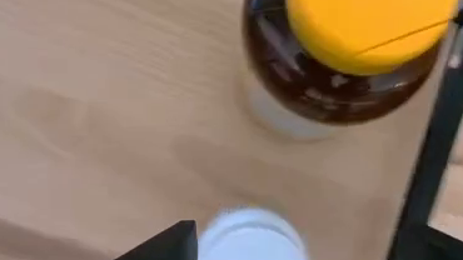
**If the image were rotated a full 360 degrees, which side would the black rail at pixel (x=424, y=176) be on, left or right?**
right

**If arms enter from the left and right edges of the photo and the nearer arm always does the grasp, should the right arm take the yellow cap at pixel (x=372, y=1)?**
yes

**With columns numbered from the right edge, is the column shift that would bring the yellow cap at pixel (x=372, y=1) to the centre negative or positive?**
positive

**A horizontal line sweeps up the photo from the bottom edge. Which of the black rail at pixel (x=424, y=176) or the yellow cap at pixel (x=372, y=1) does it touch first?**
the black rail

